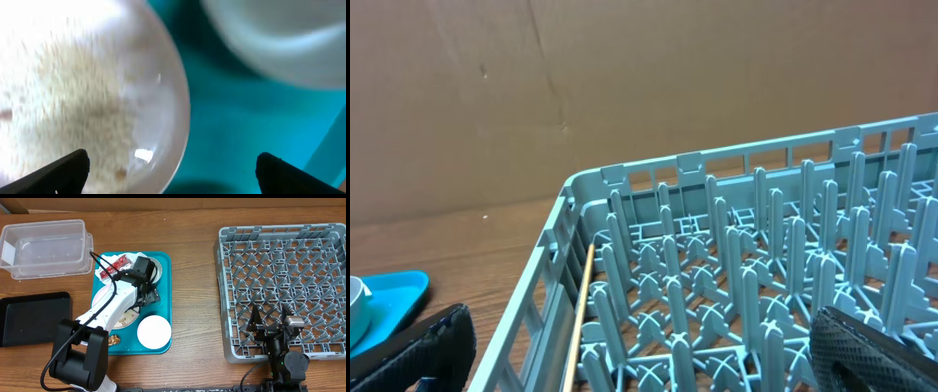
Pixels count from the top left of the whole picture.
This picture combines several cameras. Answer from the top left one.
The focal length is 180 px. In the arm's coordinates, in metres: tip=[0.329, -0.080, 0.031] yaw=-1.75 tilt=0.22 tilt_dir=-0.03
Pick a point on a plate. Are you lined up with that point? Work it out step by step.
Plate: pixel (168, 108)
Going straight down, the gripper lands at: (173, 131)
Error right in the picture ≈ -0.004 m
Error up in the picture ≈ 0.018 m
Picture right, in the arm's axes = (cos(yaw), sin(yaw)) = (cos(-1.75), sin(-1.75)) = (-0.178, -0.984)
Picture up, in the arm's axes = (-sin(yaw), cos(yaw)) = (0.984, -0.178)
Move = error right * picture right + error up * picture up = -0.004 * (-0.178, -0.984) + 0.018 * (0.984, -0.178) = (0.018, 0.001) m
Goal = tip + move = (0.329, -0.080) + (0.018, 0.001) = (0.347, -0.079) m
Distance to move = sqrt(0.018^2 + 0.001^2) = 0.018 m
Lined up (within 0.02 m)? 0.018 < 0.02, so yes
